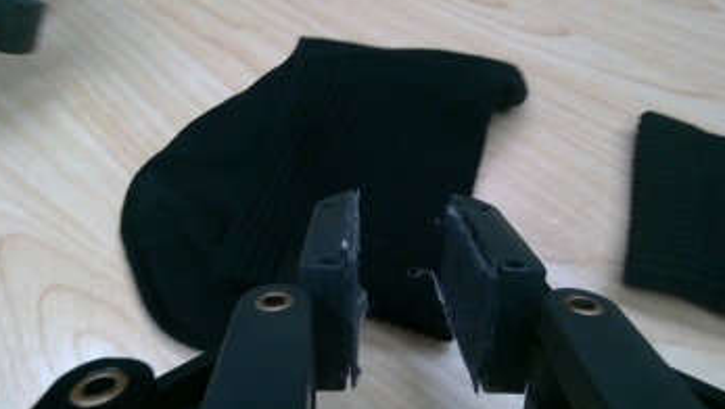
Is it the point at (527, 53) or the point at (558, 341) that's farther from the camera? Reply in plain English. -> Looks like the point at (527, 53).
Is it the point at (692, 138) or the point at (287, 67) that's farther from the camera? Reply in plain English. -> Looks like the point at (287, 67).
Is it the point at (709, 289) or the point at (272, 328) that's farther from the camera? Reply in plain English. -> Looks like the point at (709, 289).
